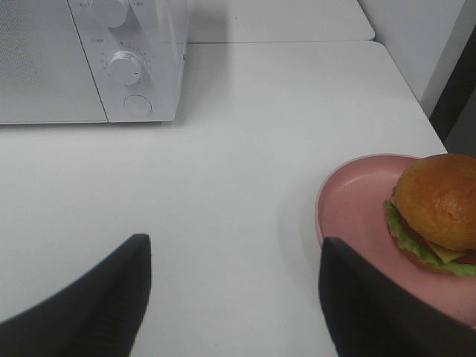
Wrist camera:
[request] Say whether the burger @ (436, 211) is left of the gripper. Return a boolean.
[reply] False
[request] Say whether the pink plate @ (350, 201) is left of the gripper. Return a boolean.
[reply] False
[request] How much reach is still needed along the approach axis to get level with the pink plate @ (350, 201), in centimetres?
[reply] 28.8
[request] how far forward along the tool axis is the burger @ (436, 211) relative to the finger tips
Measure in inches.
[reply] 7.5
